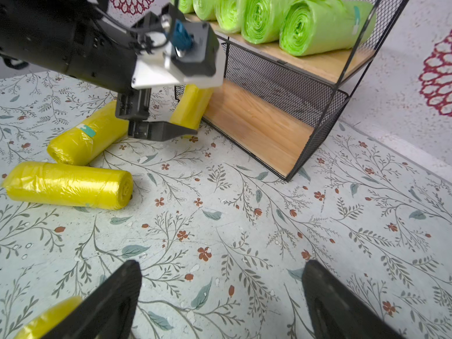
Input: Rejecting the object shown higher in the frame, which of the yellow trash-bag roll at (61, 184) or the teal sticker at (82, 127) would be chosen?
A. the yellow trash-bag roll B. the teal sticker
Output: A.
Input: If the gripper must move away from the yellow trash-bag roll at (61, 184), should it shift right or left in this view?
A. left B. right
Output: B.
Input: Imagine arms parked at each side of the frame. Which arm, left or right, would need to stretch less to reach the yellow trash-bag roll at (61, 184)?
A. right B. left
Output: B.
